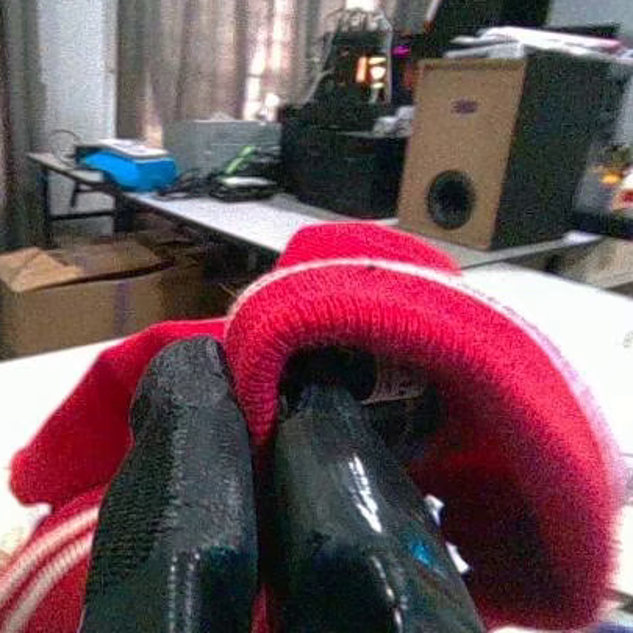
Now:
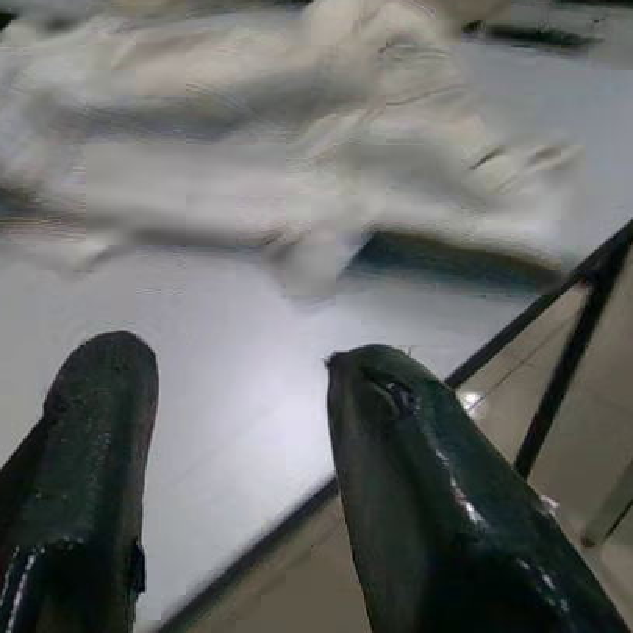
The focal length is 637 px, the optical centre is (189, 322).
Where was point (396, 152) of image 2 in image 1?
out of view
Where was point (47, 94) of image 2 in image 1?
hidden
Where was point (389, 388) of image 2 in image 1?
on the gripper
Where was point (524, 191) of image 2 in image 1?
out of view
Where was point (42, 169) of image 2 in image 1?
hidden
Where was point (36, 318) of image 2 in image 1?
out of view
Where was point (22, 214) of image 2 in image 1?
hidden
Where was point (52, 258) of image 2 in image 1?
hidden
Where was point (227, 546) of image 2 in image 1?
out of view
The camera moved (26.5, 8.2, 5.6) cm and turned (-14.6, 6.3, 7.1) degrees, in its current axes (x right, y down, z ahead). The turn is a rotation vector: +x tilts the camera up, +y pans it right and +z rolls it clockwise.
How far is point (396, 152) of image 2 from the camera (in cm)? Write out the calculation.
In image 1: out of view, so can't triangulate
Depth ~ 36.9 cm
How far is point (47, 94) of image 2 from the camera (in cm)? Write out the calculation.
In image 1: hidden, so can't triangulate
Depth ~ 38.2 cm
